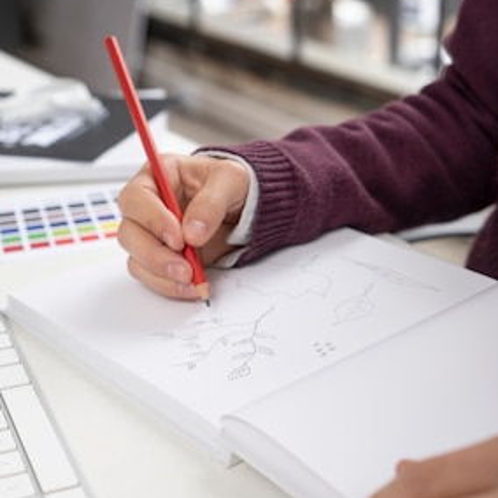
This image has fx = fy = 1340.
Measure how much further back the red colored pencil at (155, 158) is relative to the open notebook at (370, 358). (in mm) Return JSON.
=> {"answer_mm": 108}
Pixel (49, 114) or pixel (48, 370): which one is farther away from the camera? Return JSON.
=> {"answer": "pixel (49, 114)"}
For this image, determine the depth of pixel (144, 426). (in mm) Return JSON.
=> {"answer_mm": 610}
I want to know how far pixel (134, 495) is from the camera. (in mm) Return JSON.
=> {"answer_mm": 569}
